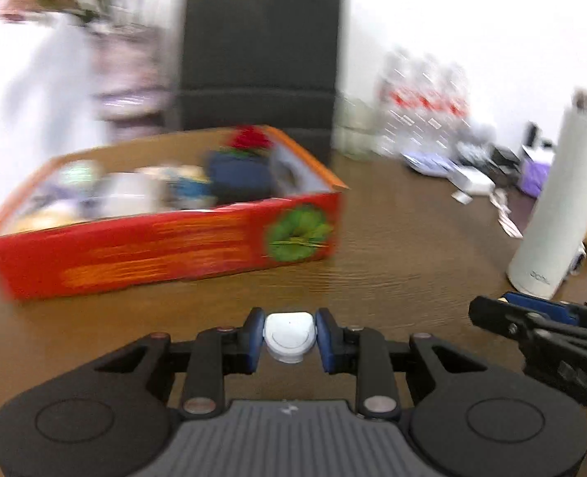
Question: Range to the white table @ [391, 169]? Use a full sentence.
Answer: I can't answer that: there isn't a white table in the photo.

Question: Okay, the point at [480, 378] versus the point at [331, 275]: which one's closer to the camera? Use a full sentence.
Answer: Between the point at [480, 378] and the point at [331, 275], the lens is nearest to the point at [480, 378].

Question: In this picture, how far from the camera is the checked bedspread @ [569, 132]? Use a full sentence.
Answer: I can't answer that: there isn't a checked bedspread in the photo.

Question: what's the real distance the point at [483, 241] to the point at [435, 176]
Use a full sentence.
Answer: Between the point at [483, 241] and the point at [435, 176], the distance is 21.1 cm.

